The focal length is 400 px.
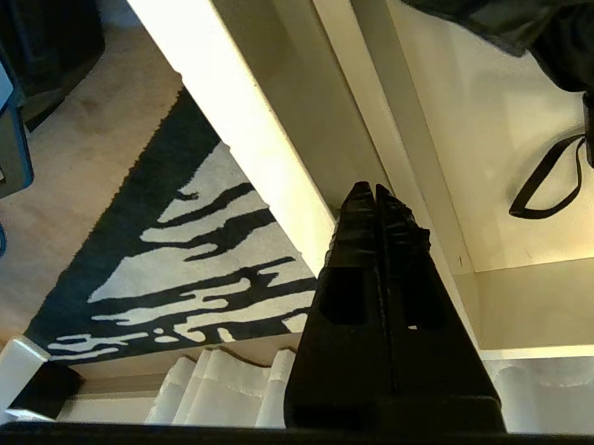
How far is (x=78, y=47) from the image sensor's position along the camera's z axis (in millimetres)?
451

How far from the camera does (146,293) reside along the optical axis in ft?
3.16

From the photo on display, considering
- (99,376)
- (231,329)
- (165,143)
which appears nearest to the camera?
(165,143)

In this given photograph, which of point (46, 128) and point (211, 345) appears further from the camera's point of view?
point (211, 345)

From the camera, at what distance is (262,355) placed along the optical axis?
41.29 inches

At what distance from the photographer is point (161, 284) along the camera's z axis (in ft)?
3.04

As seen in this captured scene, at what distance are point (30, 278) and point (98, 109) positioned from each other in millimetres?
628

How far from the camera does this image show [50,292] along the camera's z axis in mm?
1062

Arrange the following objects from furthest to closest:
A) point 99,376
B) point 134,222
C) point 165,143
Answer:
point 99,376 → point 134,222 → point 165,143

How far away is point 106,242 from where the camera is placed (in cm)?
86.1

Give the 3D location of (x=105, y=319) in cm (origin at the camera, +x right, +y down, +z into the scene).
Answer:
(-50.3, 25.6, 109.5)

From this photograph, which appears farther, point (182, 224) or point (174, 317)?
point (174, 317)

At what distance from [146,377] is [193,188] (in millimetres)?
859

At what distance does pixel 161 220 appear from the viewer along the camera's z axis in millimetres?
774

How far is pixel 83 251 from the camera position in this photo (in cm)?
90.5

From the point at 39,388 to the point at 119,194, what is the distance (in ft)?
3.54

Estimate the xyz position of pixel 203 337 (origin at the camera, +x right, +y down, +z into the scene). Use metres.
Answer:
(-0.240, 0.298, 1.051)

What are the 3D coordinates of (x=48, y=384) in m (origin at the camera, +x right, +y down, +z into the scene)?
(-0.858, 0.562, 1.449)

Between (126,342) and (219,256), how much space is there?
1.834 ft

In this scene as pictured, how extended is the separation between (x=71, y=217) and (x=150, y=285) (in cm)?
21.7

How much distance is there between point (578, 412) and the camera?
66.5 centimetres

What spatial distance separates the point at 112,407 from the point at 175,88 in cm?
120.0

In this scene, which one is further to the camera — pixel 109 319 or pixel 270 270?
pixel 109 319
